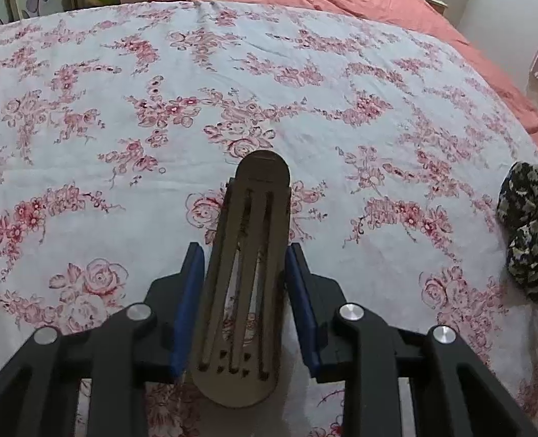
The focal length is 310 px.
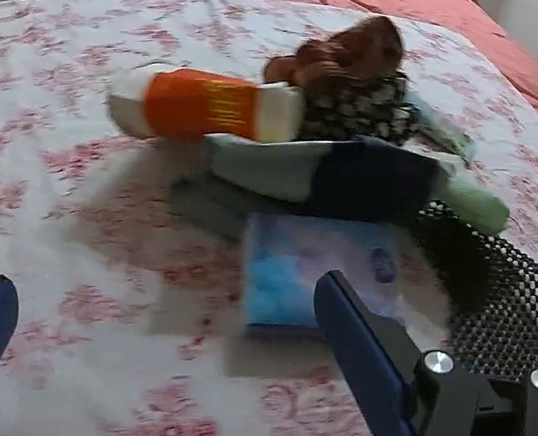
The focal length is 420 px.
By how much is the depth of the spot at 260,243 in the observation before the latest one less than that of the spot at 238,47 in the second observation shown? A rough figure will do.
221 mm

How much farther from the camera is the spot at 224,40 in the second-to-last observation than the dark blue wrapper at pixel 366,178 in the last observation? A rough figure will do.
48 mm

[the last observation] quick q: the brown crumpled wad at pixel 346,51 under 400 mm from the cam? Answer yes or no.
yes

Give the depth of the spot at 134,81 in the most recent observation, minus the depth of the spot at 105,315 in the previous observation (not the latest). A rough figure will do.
75 mm

